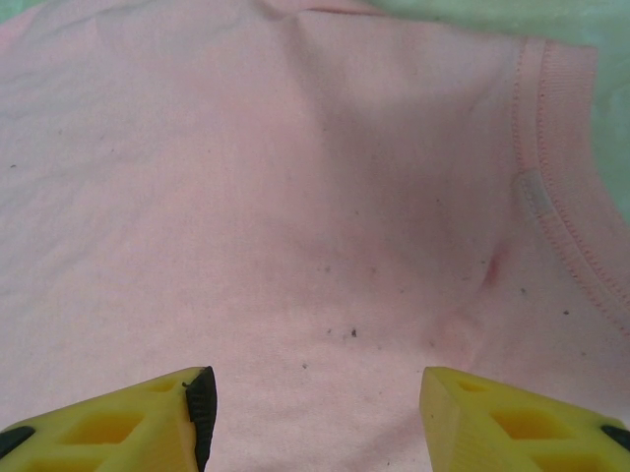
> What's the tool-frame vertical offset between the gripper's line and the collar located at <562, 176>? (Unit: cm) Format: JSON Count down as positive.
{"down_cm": -3.2}
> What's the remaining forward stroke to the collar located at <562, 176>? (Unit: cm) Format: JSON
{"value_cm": 6.9}
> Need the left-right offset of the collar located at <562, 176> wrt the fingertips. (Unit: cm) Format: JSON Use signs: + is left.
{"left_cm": -9.1}
